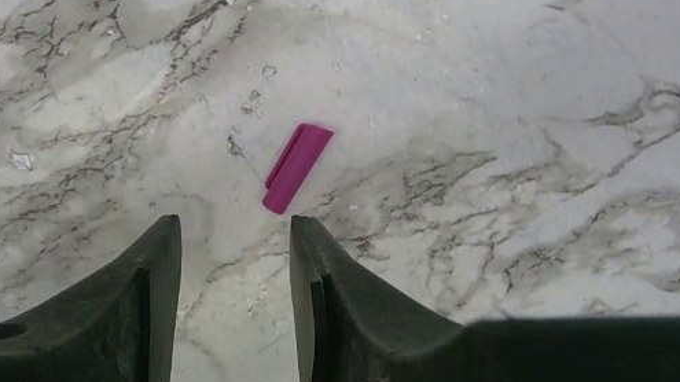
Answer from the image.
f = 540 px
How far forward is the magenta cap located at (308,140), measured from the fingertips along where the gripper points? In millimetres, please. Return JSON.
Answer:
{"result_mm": 69}
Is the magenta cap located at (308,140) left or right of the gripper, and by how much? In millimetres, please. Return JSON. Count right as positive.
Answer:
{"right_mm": 28}
